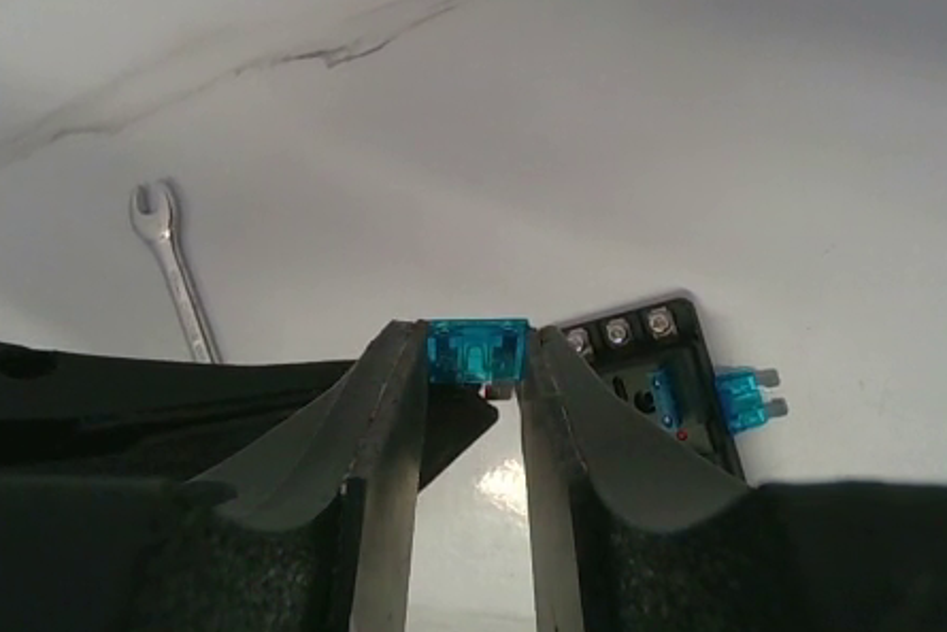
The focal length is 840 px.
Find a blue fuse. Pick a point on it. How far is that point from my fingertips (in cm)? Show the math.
Where the fingertips would meet: at (457, 343), depth ≈ 14.9 cm
Blue fuse: at (471, 352), depth ≈ 14.3 cm
Forward = object depth − fingertip depth = 14.3 − 14.9 = -0.6 cm
Right of the fingertips ≈ 0.3 cm
Down from the fingertips ≈ 0.1 cm
Total distance = √(forward² + right² + down²) = √((-0.6)² + 0.3² + 0.1²) = 0.7 cm
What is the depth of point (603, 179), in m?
0.283
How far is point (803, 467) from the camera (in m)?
0.258
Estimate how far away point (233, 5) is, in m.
0.359
